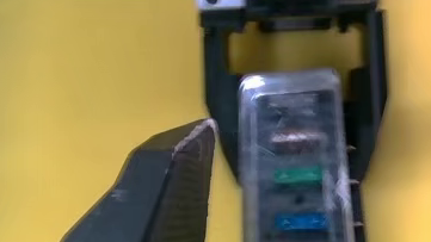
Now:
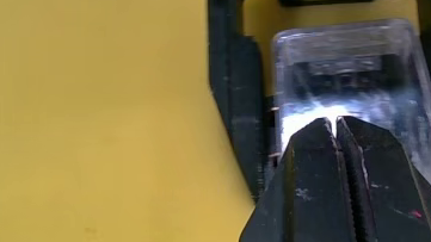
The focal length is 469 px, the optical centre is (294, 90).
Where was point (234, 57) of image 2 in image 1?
[218, 82]
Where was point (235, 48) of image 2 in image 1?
[222, 78]
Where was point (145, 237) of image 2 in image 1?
hidden
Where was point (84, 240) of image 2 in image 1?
hidden
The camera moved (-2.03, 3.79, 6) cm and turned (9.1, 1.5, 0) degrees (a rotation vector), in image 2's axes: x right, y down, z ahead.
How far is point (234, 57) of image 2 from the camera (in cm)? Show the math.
Same point in image 1: (218, 82)
Lens distortion: small
Corrected for the turn = (218, 82) rotated by (-9.1, -1.5, 0) degrees = (204, 157)
Disparity in y = 157 - 57 = 100 px
Pixels from centre = 157 - 90 = 67 px
Depth = (focal length · move down - pixels from centre · move ahead) / disparity = (469 · 3.79 - 67 · 6) / 100 = (1777.51 - 402) / 100 = 1375.51 / 100 = 13.8 cm
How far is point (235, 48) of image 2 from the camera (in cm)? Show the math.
Same point in image 1: (222, 78)
Lens distortion: small
Corrected for the turn = (222, 78) rotated by (-9.1, -1.5, 0) degrees = (209, 153)
Disparity in y = 153 - 48 = 105 px
Pixels from centre = 153 - 90 = 63 px
Depth = (focal length · move down - pixels from centre · move ahead) / disparity = (469 · 3.79 - 63 · 6) / 105 = (1777.51 - 378) / 105 = 1399.51 / 105 = 13.3 cm
